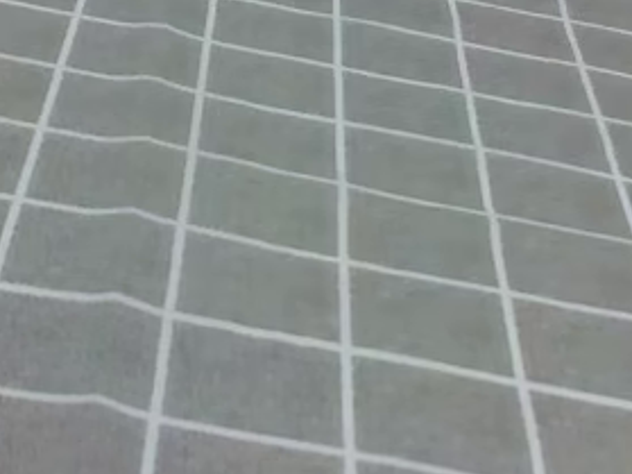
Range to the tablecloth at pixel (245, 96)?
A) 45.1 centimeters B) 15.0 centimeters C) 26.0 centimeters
A)
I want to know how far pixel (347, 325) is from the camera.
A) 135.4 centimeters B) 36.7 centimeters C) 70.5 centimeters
B)
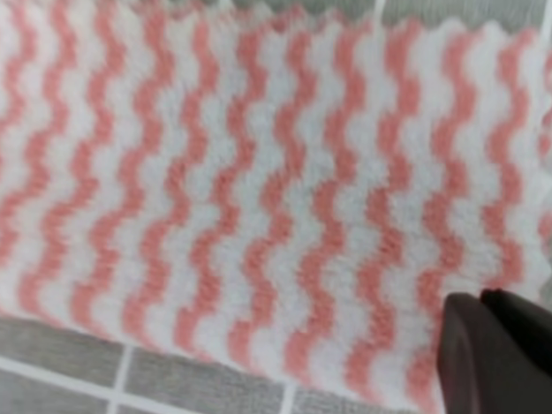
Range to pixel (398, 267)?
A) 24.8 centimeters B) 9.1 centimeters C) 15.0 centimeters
C)
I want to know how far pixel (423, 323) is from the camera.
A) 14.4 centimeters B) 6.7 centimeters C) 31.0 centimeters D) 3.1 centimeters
A)
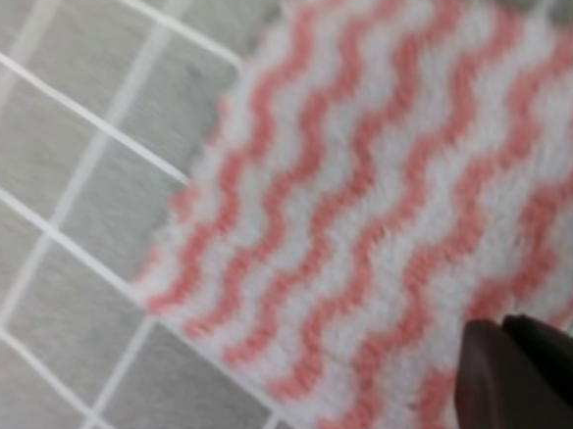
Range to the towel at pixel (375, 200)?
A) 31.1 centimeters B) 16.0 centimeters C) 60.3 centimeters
B)
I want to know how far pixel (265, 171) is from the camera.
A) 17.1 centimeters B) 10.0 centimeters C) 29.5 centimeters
A)
